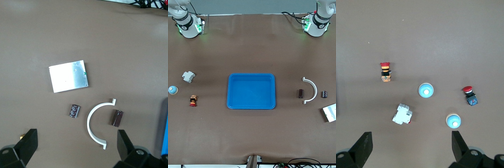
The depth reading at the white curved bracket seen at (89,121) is 51.5 cm.
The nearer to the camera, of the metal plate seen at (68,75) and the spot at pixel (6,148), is the spot at pixel (6,148).
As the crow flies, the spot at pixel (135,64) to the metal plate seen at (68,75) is 27.0 cm.
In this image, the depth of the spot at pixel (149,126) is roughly 53.7 cm.
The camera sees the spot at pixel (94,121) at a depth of 54.0 cm.
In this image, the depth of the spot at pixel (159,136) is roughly 53.8 cm.
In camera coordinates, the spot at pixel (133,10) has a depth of 53.2 cm.
